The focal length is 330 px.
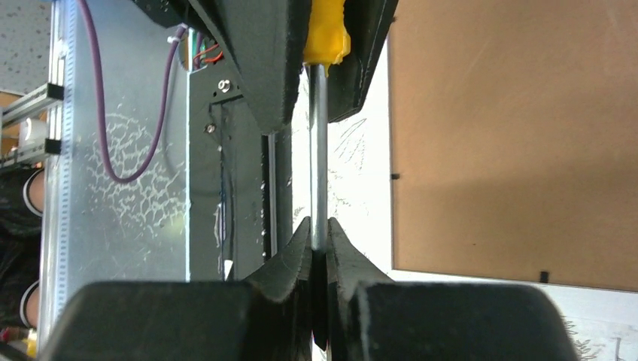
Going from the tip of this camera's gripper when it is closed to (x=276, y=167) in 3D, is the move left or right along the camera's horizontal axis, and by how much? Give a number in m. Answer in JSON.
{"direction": "left", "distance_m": 0.048}

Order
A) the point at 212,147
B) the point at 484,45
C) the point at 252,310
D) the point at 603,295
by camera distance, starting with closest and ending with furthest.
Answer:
the point at 252,310, the point at 603,295, the point at 484,45, the point at 212,147

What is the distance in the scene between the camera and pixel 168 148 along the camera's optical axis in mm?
441

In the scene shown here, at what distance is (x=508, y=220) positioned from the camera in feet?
0.701

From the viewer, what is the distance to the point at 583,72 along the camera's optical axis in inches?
7.77

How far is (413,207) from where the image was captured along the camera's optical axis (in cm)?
24.8

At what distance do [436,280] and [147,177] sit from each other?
410 millimetres

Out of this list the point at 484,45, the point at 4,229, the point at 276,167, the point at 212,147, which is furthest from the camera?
the point at 4,229

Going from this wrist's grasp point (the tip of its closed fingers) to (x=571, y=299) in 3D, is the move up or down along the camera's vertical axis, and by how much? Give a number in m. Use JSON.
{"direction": "down", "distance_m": 0.051}

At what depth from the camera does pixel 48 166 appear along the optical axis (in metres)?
0.649

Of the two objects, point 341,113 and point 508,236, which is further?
point 508,236

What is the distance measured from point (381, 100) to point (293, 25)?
0.209 meters

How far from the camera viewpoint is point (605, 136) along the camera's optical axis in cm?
19.0

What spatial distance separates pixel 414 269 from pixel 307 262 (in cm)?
17.3

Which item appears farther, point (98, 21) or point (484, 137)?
point (98, 21)

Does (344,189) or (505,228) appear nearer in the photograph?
(505,228)

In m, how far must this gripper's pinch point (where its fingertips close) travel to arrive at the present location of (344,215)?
0.153

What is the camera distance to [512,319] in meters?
0.031

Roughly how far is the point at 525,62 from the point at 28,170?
0.960m

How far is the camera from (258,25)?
7.2cm

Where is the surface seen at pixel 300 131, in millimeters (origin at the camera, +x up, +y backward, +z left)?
(54, -332, 22)

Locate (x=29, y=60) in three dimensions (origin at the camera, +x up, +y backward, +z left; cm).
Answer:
(64.1, -166.8, 151.4)

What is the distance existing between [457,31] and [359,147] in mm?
119

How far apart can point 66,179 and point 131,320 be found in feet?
2.406

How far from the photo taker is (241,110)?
37.6 centimetres

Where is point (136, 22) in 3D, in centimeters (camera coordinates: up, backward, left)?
(25.3, -50.5, 29.1)

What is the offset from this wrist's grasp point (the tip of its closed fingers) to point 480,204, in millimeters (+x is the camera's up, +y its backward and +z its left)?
(5, -74, -110)
